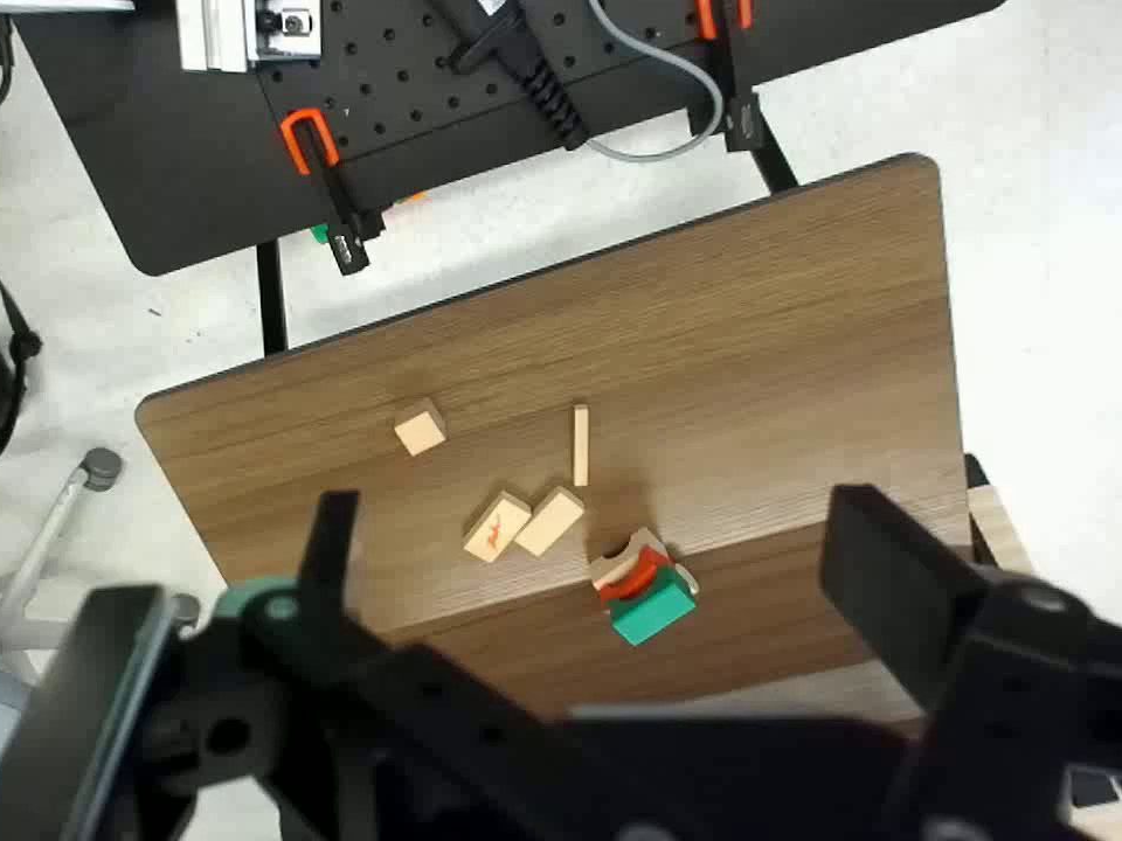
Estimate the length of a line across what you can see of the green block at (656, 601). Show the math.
Physical span: about 6.9 cm
Opposite edges: (616, 629), (685, 583)
Span in the image = sqrt((685 - 616)^2 + (629 - 583)^2) = 83 px
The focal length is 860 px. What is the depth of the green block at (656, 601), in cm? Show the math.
Distance from the camera = focal length * physical span / span in the image = 860 * 6.9 / 83 = 71.5 cm
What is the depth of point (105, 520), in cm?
163.4
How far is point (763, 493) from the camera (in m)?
0.721
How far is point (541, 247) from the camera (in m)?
1.357
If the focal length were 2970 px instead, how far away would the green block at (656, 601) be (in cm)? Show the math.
Distance from the camera = focal length * physical span / span in the image = 2970 * 6.9 / 83 = 246.9 cm
